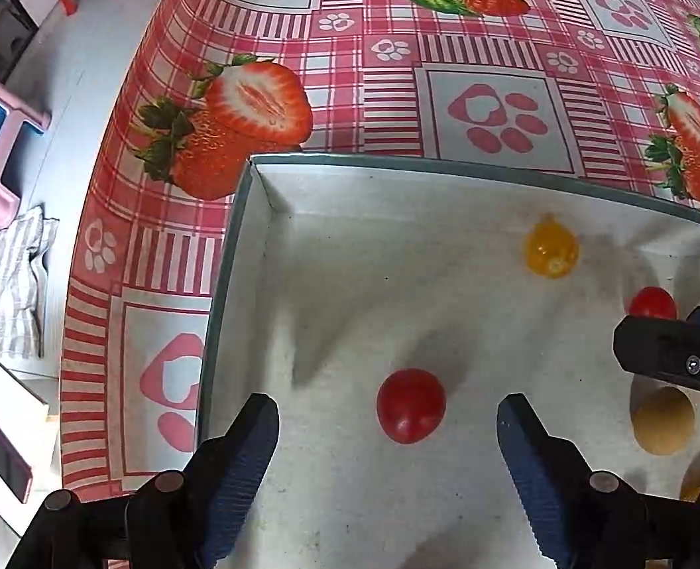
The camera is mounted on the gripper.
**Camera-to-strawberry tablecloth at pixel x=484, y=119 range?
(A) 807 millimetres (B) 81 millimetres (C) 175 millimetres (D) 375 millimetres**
C

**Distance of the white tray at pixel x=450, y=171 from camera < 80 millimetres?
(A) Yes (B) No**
B

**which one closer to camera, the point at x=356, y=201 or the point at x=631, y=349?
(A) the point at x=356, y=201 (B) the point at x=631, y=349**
B

